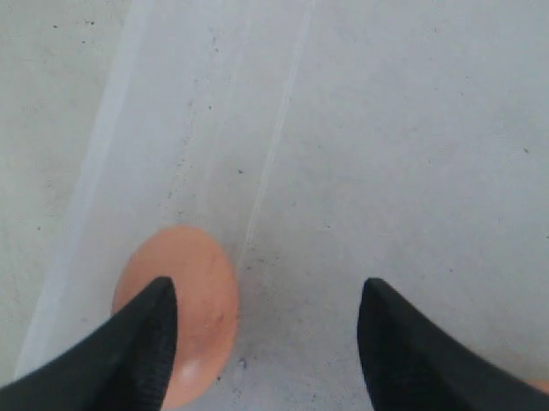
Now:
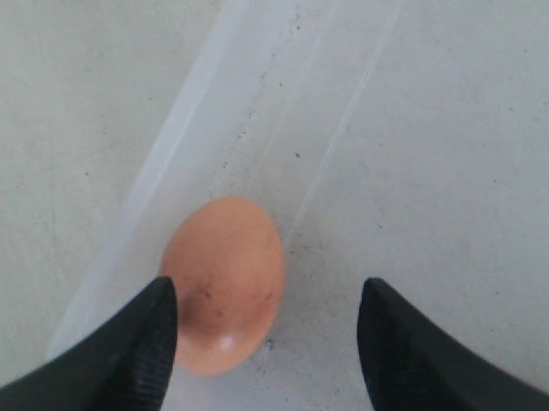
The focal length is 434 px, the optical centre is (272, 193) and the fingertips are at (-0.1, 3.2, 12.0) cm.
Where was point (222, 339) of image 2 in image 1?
[181, 367]
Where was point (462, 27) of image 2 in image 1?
[375, 19]
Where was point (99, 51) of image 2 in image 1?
[33, 107]
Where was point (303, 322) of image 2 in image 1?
[271, 334]
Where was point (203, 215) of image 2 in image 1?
[155, 245]
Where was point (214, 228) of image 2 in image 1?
[167, 256]
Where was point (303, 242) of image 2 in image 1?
[258, 256]
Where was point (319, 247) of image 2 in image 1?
[275, 257]
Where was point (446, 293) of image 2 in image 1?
[405, 280]
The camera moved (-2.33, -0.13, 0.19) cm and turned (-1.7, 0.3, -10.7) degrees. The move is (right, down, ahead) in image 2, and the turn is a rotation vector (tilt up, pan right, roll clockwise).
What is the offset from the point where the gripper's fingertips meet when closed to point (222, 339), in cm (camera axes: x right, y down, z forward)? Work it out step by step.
Same point in image 1: (181, 367)
Lens distortion: small
Without the rotation = (181, 367) rotated by (1.7, -0.3, 10.7) degrees = (150, 333)
Parallax in x = 150 - 222 = -72 px
Pixels from centre = 150 - 272 = -122 px
Depth = (focal length * move right - pixels from centre * move ahead) / parallax = (434 * (-2.33) - (-122) * 0.19) / (-72) = (-1011.22 - (-23.18)) / (-72) = -988.04 / (-72) = 13.7 cm
Right of the camera = (x - centre x) * depth / focal length = (222 - 272) * 13.7 / 434 = -1.6 cm
Down from the camera = (y - centre y) * depth / focal length = (339 - 193) * 13.7 / 434 = 4.6 cm
Offset = (right, down, depth) - fingertips = (-1.6, 4.6, 13.7) - (-0.1, 3.2, 12.0) = (-1.5, 1.4, 1.7) cm
Between the fingers? no
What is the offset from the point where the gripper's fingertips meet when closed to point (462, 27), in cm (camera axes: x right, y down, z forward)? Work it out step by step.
Same point in image 1: (375, 19)
Lens distortion: small
Without the rotation = (375, 19) rotated by (1.7, -0.3, 10.7) degrees = (406, 27)
Parallax in x = 406 - 462 = -56 px
Pixels from centre = 406 - 272 = 134 px
Depth = (focal length * move right - pixels from centre * move ahead) / parallax = (434 * (-2.33) - 134 * 0.19) / (-56) = (-1011.22 - 25.46) / (-56) = -1036.68 / (-56) = 18.5 cm
Right of the camera = (x - centre x) * depth / focal length = (462 - 272) * 18.5 / 434 = 8.1 cm
Down from the camera = (y - centre y) * depth / focal length = (27 - 193) * 18.5 / 434 = -7.1 cm
Offset = (right, down, depth) - fingertips = (8.1, -7.1, 18.5) - (-0.1, 3.2, 12.0) = (8.2, -10.3, 6.5) cm
Between the fingers? no
